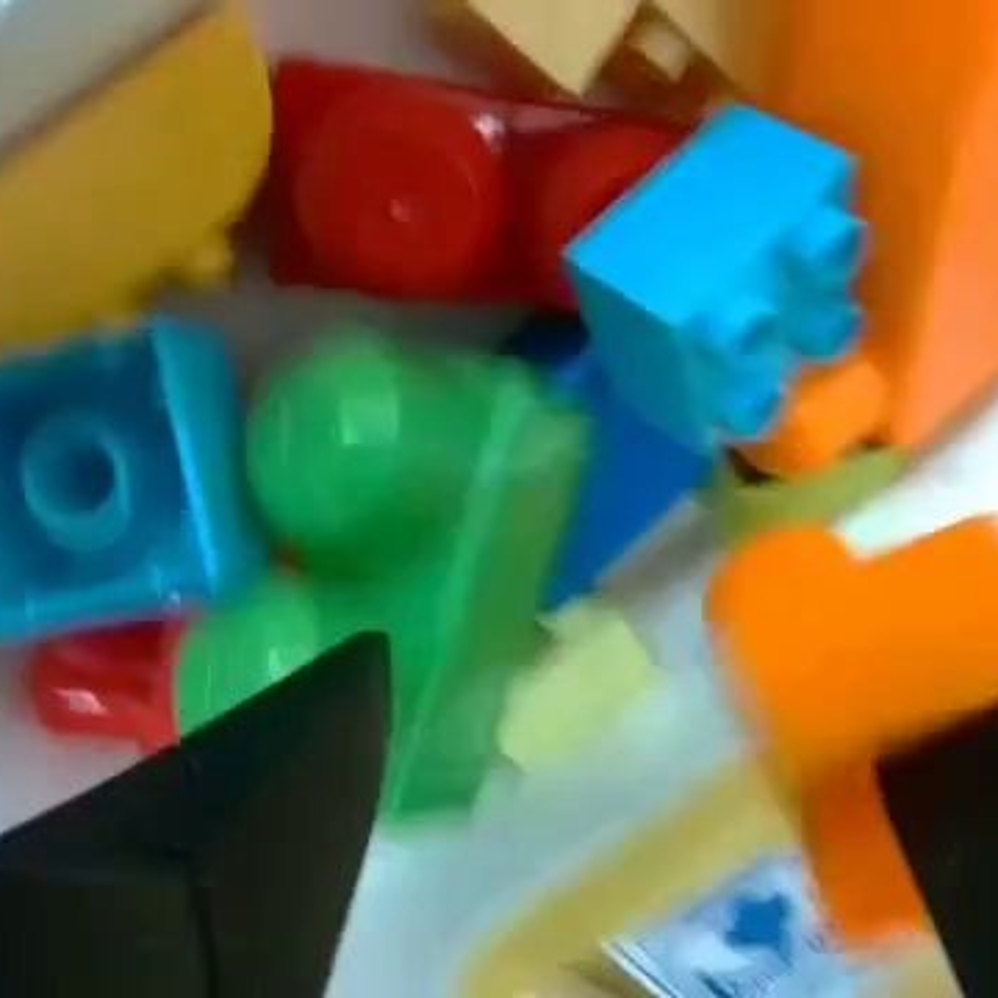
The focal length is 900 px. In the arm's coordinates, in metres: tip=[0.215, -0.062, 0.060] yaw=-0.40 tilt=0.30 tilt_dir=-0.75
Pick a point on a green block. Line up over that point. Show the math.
Green block: pixel (395, 528)
Where the gripper would land: (569, 574)
Gap right in the picture ≈ -0.025 m
Gap up in the picture ≈ 0.015 m
Picture right, in the arm's axes = (cos(yaw), sin(yaw)) = (cos(-0.40), sin(-0.40)) = (0.921, -0.389)
Picture up, in the arm's axes = (-sin(yaw), cos(yaw)) = (0.389, 0.921)
Move = gap right × picture right + gap up × picture up = -0.025 × (0.921, -0.389) + 0.015 × (0.389, 0.921) = (-0.017, 0.024) m
Goal = tip + move = (0.215, -0.062) + (-0.017, 0.024) = (0.198, -0.038) m
Length of the move = √((-0.017)² + 0.024²) = 0.029 m
Lined up before the move (within 0.02 m)? 0.029 ≥ 0.02, so no
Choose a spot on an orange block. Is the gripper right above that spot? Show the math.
Orange block: pixel (888, 661)
Where the gripper would land: (569, 574)
Gap right in the picture ≈ 0.017 m
Gap up in the picture ≈ 0.015 m, ignoring height (the point only appears below the landing spot because of the viewpoint)
Picture right, in the arm's axes = (cos(yaw), sin(yaw)) = (cos(-0.40), sin(-0.40)) = (0.921, -0.389)
Picture up, in the arm's axes = (-sin(yaw), cos(yaw)) = (0.389, 0.921)
Move = gap right × picture right + gap up × picture up = 0.017 × (0.921, -0.389) + 0.015 × (0.389, 0.921) = (0.021, 0.007) m
Goal = tip + move = (0.215, -0.062) + (0.021, 0.007) = (0.236, -0.055) m
Length of the move = √(0.021² + 0.007²) = 0.022 m
Lined up (within 0.02 m)? 0.022 ≥ 0.02, so no
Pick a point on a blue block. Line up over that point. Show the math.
Blue block: pixel (73, 500)
Where the gripper would land: (569, 574)
Gap right in the picture ≈ -0.061 m
Gap up in the picture ≈ 0.020 m
Picture right, in the arm's axes = (cos(yaw), sin(yaw)) = (cos(-0.40), sin(-0.40)) = (0.921, -0.389)
Picture up, in the arm's axes = (-sin(yaw), cos(yaw)) = (0.389, 0.921)
Move = gap right × picture right + gap up × picture up = -0.061 × (0.921, -0.389) + 0.020 × (0.389, 0.921) = (-0.048, 0.042) m
Goal = tip + move = (0.215, -0.062) + (-0.048, 0.042) = (0.167, -0.020) m
Length of the move = √((-0.048)² + 0.042²) = 0.064 m
Lined up before the move (within 0.02 m)? 0.064 ≥ 0.02, so no
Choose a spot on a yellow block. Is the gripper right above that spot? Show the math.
Yellow block: pixel (65, 206)
Where the gripper would land: (569, 574)
Gap right in the picture ≈ -0.059 m
Gap up in the picture ≈ 0.051 m
Picture right, in the arm's axes = (cos(yaw), sin(yaw)) = (cos(-0.40), sin(-0.40)) = (0.921, -0.389)
Picture up, in the arm's axes = (-sin(yaw), cos(yaw)) = (0.389, 0.921)
Move = gap right × picture right + gap up × picture up = -0.059 × (0.921, -0.389) + 0.051 × (0.389, 0.921) = (-0.035, 0.070) m
Goal = tip + move = (0.215, -0.062) + (-0.035, 0.070) = (0.180, 0.008) m
Length of the move = √((-0.035)² + 0.070²) = 0.078 m
Lined up (within 0.02 m)? 0.078 ≥ 0.02, so no
